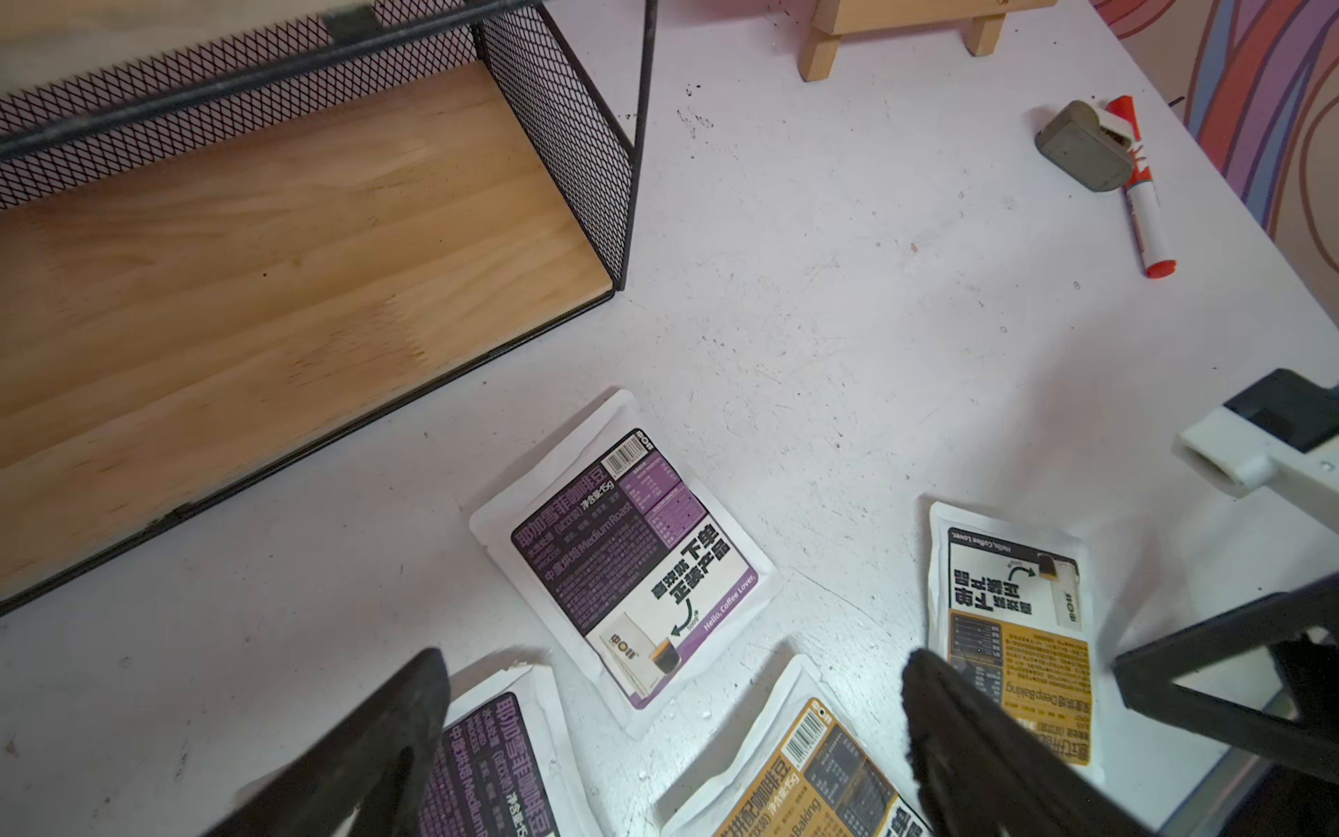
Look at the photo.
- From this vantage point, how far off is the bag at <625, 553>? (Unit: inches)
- 8.7 in
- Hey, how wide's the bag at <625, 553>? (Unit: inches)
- 4.7 in
